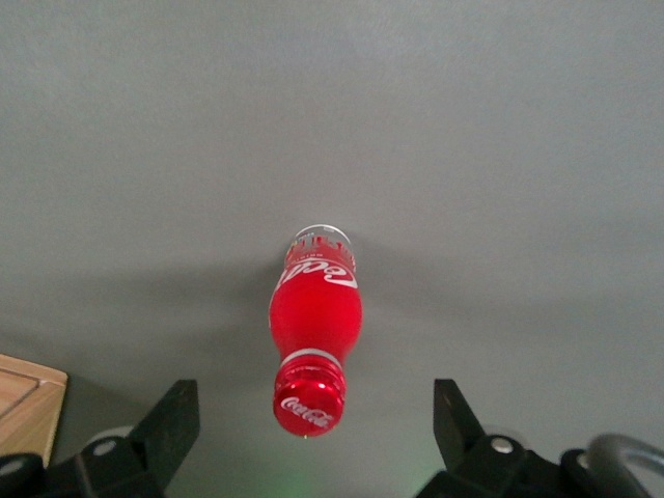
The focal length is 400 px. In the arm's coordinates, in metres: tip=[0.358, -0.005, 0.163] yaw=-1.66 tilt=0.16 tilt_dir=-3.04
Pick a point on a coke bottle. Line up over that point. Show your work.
Coke bottle: pixel (313, 325)
Spot straight below the gripper: (311, 384)
Gap right in the picture ≈ 0.000 m
Gap up in the picture ≈ 0.007 m
Picture right, in the arm's axes = (cos(yaw), sin(yaw)) = (cos(-1.66), sin(-1.66)) = (-0.089, -0.996)
Picture up, in the arm's axes = (-sin(yaw), cos(yaw)) = (0.996, -0.089)
Move = gap right * picture right + gap up * picture up = 0.000 * (-0.089, -0.996) + 0.007 * (0.996, -0.089) = (0.007, -0.001) m
Target = tip + move = (0.358, -0.005) + (0.007, -0.001) = (0.365, -0.006) m
Distance to move = sqrt(0.007^2 + (-0.001)^2) = 0.007 m
Already lined up (within 0.02 m)? 0.007 < 0.02, so yes
